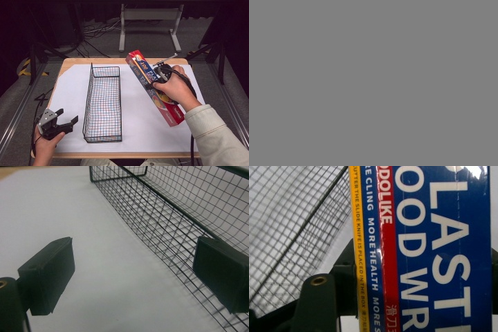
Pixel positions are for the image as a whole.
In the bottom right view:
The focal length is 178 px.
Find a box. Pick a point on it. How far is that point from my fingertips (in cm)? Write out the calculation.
Where the fingertips would meet: at (412, 244), depth ≈ 11.2 cm
Box: at (429, 230), depth ≈ 6.8 cm
Forward = object depth − fingertip depth = 6.8 − 11.2 = -4.4 cm
Right of the fingertips ≈ 0.3 cm
Down from the fingertips ≈ -0.8 cm
Straight-line distance = √(forward² + right² + down²) = √((-4.4)² + 0.3² + (-0.8)²) = 4.5 cm
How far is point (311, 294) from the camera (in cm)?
6.0
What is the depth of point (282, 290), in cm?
26.3
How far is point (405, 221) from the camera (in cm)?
6.8
